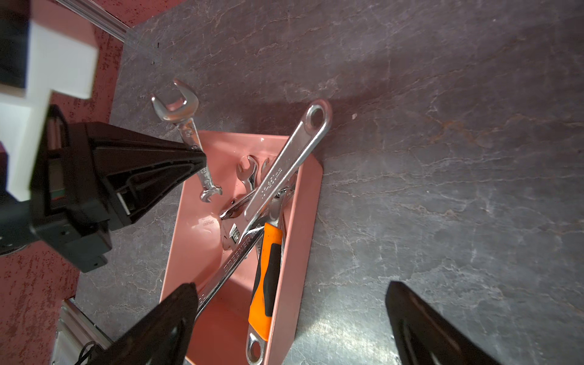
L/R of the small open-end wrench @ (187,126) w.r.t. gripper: left
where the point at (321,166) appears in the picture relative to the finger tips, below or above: above
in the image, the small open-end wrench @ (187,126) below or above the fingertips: above
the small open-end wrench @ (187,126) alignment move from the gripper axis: left 92 mm, up 45 mm
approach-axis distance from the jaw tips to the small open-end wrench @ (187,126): 121 mm
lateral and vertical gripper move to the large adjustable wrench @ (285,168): left 5 mm, up 10 mm
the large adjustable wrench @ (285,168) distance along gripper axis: 116 mm
